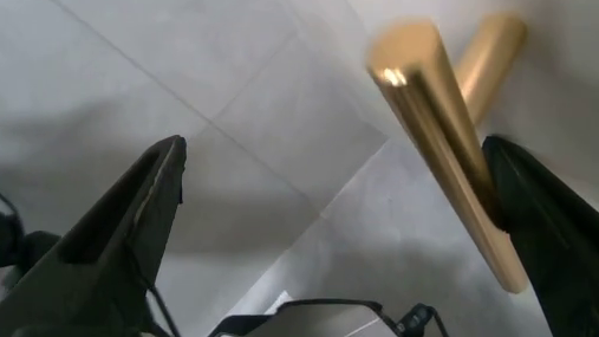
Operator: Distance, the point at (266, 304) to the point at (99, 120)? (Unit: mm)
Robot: about 567 millimetres
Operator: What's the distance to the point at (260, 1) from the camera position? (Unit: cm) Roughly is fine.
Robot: about 55 centimetres
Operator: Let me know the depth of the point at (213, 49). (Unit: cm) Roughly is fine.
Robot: about 56 centimetres
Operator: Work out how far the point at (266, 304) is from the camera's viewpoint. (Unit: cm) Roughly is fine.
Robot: about 91 centimetres
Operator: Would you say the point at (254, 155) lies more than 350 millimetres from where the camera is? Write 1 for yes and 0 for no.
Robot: 1
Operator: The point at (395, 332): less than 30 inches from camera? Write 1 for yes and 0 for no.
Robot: 1
